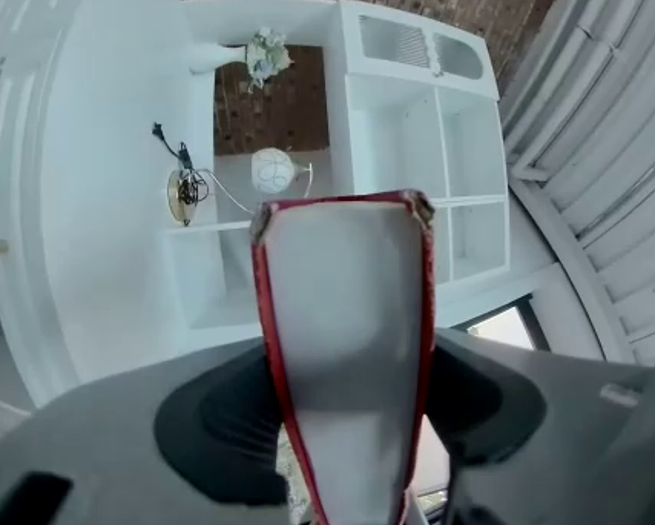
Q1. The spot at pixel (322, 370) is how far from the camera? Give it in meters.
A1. Estimated at 0.093 meters.

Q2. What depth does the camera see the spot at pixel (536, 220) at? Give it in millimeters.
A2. 1289 millimeters from the camera.

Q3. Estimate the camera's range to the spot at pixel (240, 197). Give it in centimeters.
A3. I'd estimate 112.9 centimeters.

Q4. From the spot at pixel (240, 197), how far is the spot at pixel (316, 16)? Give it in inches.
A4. Estimated: 34.8 inches.

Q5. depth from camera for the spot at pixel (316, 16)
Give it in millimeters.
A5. About 504 millimeters.

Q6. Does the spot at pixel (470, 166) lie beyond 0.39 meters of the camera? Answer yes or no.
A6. yes

